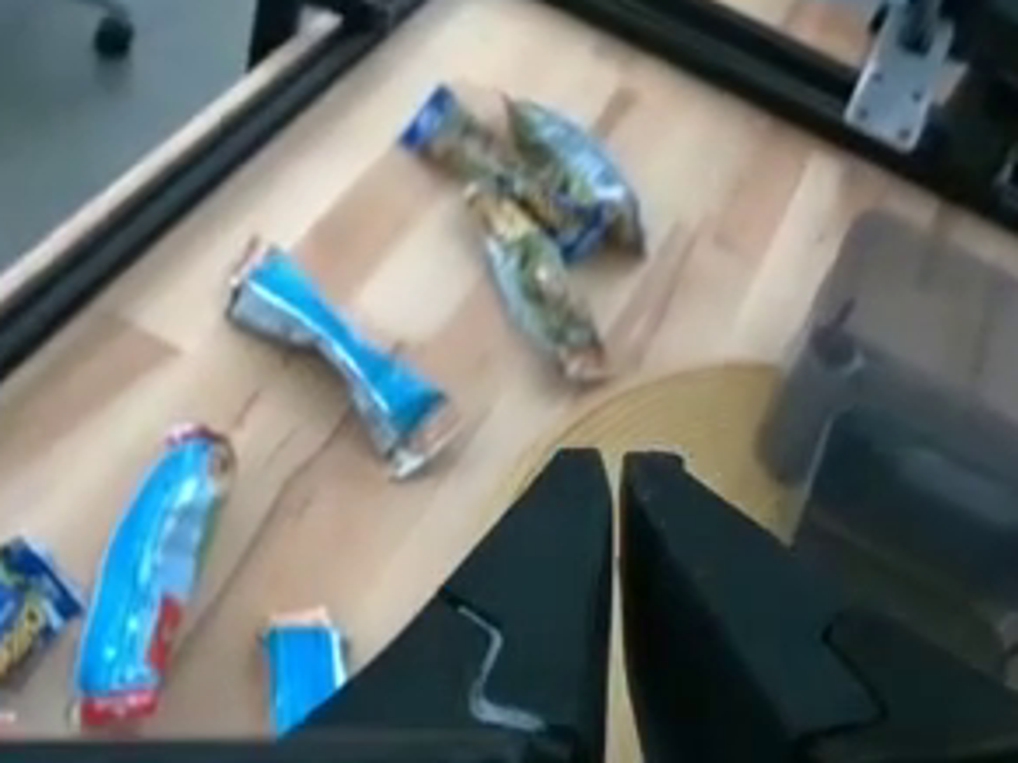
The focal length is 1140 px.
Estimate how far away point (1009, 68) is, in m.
0.686
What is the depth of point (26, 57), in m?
1.846
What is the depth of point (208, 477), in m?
0.457
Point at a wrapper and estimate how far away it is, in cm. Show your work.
Position in the image: (145, 582)
Endpoints: (102, 563), (191, 594)
Span in pixels = sqrt((191 - 102)^2 + (594 - 563)^2) = 94 px
True span: about 3.5 cm
Distance from the camera = focal length * true span / span in pixels = 1140 * 3.5 / 94 = 42.4 cm
